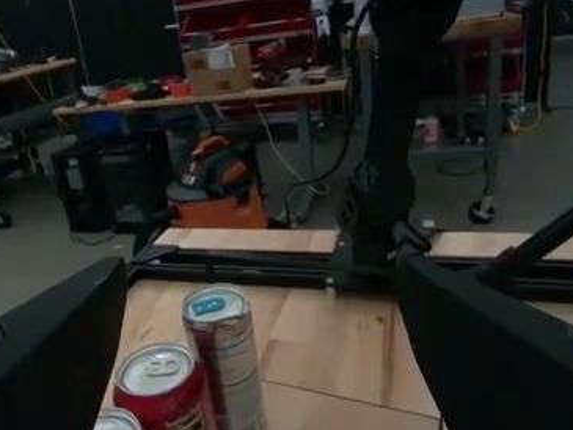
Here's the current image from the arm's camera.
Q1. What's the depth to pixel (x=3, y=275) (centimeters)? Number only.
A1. 272.8

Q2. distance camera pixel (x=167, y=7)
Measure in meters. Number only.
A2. 4.623

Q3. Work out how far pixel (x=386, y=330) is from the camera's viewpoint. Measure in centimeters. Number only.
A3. 63.8

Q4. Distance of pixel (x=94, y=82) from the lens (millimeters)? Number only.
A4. 4890

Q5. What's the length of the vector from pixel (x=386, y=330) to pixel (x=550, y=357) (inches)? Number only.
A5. 23.1

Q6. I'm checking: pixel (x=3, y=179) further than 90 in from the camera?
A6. yes

